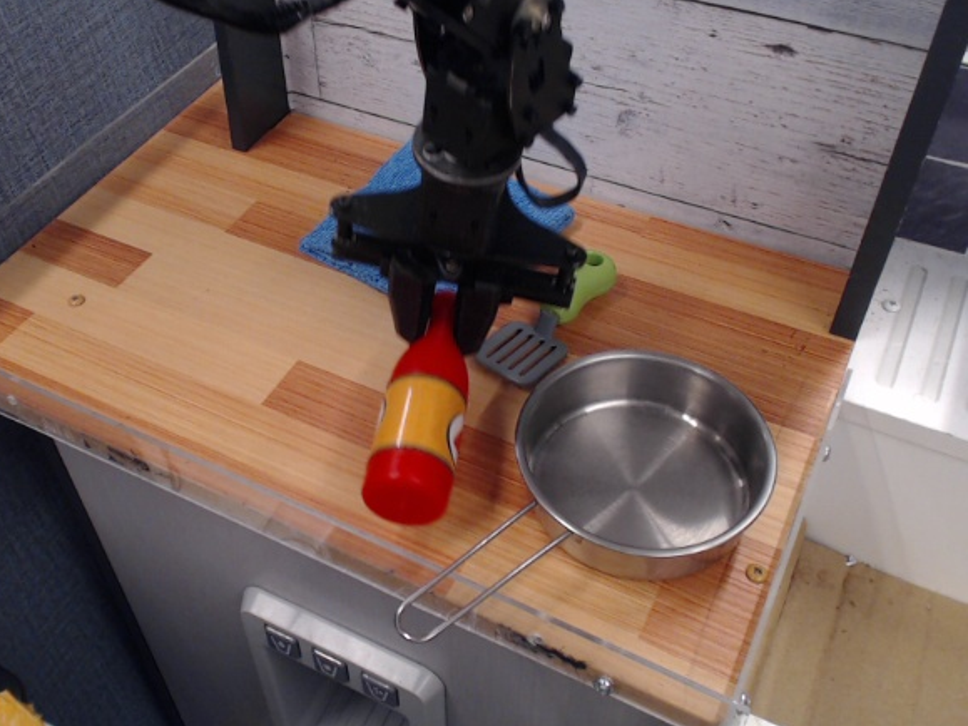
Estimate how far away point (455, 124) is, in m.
0.349
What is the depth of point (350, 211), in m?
0.404
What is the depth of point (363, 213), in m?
0.404
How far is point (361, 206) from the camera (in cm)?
40.6
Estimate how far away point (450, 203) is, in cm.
37.7
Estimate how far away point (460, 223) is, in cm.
38.4
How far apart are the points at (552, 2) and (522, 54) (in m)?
0.018
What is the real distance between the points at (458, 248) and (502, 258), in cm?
1.7
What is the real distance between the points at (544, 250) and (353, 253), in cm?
7.9
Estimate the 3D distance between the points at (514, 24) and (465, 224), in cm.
10.0
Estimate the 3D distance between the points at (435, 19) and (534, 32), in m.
0.046
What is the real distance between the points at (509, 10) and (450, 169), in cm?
7.6
